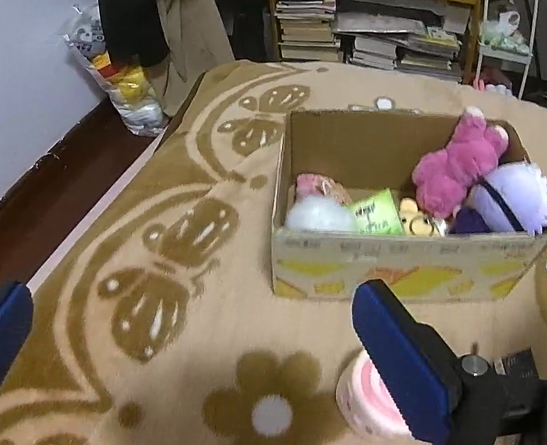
Point (41, 220) lies at roughly 107.9 centimetres from the camera.
Of point (291, 303) and point (162, 371), the one nearer the lens is point (162, 371).
From the viewpoint of this photo, point (378, 95) is 58.7 centimetres away.
In this image, the depth of point (233, 242) is roughly 41.2 centimetres.
Weighing point (71, 49) against point (211, 408) for camera distance, the nearer is point (211, 408).
The Euclidean distance from point (291, 303) to point (162, 371) measures 13.3 centimetres.
The real-world distance between point (233, 242) and point (71, 49) is approximately 106.3 centimetres.
